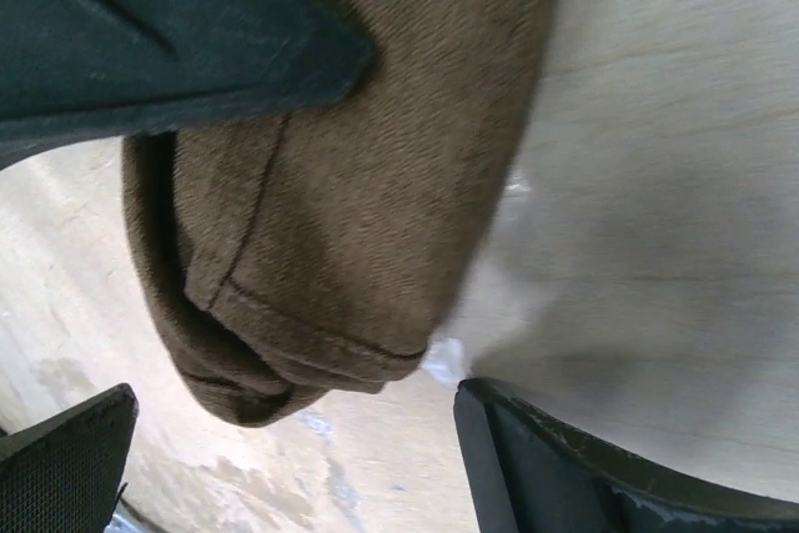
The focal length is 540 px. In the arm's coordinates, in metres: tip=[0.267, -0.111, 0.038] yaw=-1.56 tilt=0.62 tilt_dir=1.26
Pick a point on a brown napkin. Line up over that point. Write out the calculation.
Brown napkin: at (303, 249)
Going straight down, the gripper lands at: (304, 395)
Error right in the image ~ -0.001 m
Error up in the image ~ 0.045 m
Image right, in the arm's axes = (cos(yaw), sin(yaw)) = (cos(-1.56), sin(-1.56)) = (0.011, -1.000)
Image up, in the arm's axes = (-sin(yaw), cos(yaw)) = (1.000, 0.011)
Move = error right * image right + error up * image up = -0.001 * (0.011, -1.000) + 0.045 * (1.000, 0.011) = (0.045, 0.001) m
New position = tip + move = (0.267, -0.111) + (0.045, 0.001) = (0.312, -0.110) m
Distance to move = sqrt(0.045**2 + 0.001**2) = 0.045 m
Lined up already (within 0.02 m)? 0.045 >= 0.02, so no
